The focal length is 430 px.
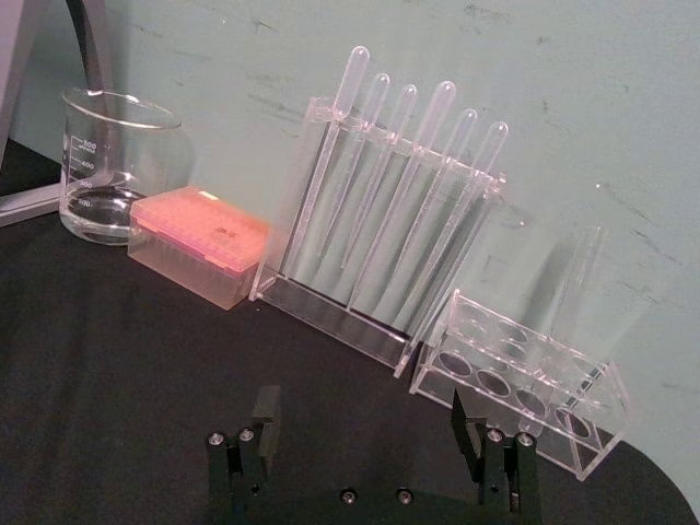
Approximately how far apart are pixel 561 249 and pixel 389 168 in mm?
165

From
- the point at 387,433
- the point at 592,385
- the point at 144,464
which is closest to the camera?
the point at 144,464

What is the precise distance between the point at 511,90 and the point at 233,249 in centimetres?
26.2

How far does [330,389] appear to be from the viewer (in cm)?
33.9

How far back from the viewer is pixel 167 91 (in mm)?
431

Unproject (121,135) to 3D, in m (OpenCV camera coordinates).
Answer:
(-0.184, -0.104, 0.349)

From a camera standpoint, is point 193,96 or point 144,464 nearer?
point 144,464

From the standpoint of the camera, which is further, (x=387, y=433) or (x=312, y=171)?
(x=312, y=171)

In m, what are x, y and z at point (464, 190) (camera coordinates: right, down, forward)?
(0.099, -0.061, 0.365)

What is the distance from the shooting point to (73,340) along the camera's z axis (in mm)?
292

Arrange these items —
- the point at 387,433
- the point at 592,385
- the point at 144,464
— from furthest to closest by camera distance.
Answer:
the point at 592,385, the point at 387,433, the point at 144,464

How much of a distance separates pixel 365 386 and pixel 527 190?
0.214 m

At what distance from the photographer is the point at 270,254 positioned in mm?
404

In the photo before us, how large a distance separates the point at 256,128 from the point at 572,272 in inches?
12.61

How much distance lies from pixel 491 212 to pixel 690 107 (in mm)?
155

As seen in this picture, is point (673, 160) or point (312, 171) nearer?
point (673, 160)

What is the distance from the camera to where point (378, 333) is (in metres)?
0.424

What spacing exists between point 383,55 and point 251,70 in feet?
0.414

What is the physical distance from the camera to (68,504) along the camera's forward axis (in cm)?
20.9

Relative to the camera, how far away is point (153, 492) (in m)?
0.227

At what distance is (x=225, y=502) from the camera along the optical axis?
0.122m

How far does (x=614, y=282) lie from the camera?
1.208 ft

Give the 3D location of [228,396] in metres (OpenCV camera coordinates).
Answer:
(-0.083, 0.093, 0.299)
